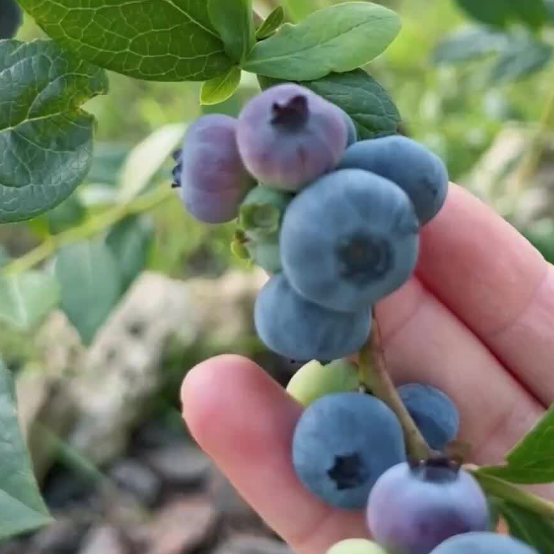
Query: Would you mind estimating how wide the cluster of blueberries at [312, 213] is? Report lengths in cm.
Result: 3.1 cm
Query: need width of the purple ripening berry at [289, 135]
Report lengths in cm.
Result: 1.3 cm
Query: Using depth, how far is the cluster of blueberries at [312, 213] from the purple ripening berry at [289, 135]? Report lengths in cm.
Result: 1.0 cm
